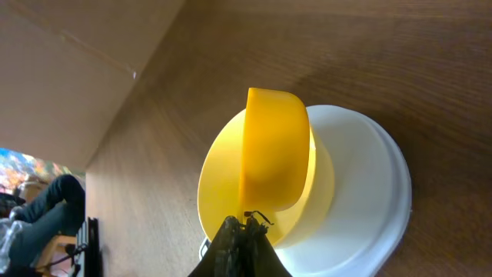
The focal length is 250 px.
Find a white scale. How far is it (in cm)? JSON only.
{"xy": [347, 249], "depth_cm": 16.2}
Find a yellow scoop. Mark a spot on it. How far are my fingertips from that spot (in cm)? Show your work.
Where the fingertips would meet: pixel (243, 229), depth ≈ 9.5 cm
Yellow scoop: pixel (275, 135), depth ≈ 10.8 cm
Forward = object depth − fingertip depth = 10.8 − 9.5 = 1.3 cm
Right of the fingertips ≈ 1.4 cm
Down from the fingertips ≈ -3.6 cm
Distance = √(forward² + right² + down²) = √(1.3² + 1.4² + (-3.6)²) = 4.1 cm
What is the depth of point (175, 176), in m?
0.428
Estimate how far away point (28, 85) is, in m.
0.732
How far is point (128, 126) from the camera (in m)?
0.724
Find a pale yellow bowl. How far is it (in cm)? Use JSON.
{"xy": [297, 220], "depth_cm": 14.4}
